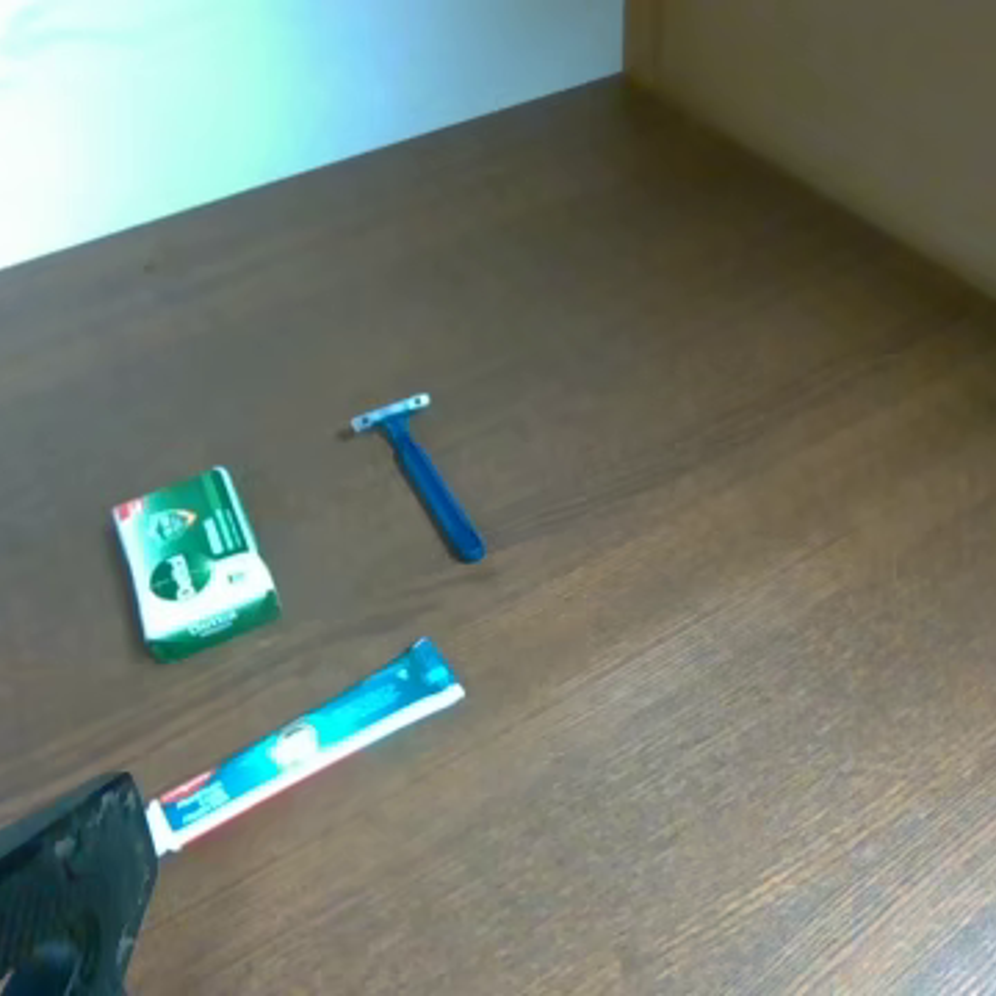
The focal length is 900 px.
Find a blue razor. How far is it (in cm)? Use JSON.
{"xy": [385, 416], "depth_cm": 49.9}
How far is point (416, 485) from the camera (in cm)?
47.5
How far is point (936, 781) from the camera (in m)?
0.36
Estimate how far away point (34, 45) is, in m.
0.55
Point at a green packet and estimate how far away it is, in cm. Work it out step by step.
Pixel: (203, 582)
Endpoints: (134, 587), (255, 541)
Span in the image = √((255 - 134)² + (587 - 541)²) = 129 px
True span ≈ 5.6 cm
Distance from the camera = focal length · true span / span in the image = 900 · 5.6 / 129 = 39.1 cm
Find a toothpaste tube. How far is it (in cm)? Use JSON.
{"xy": [410, 690], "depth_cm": 38.4}
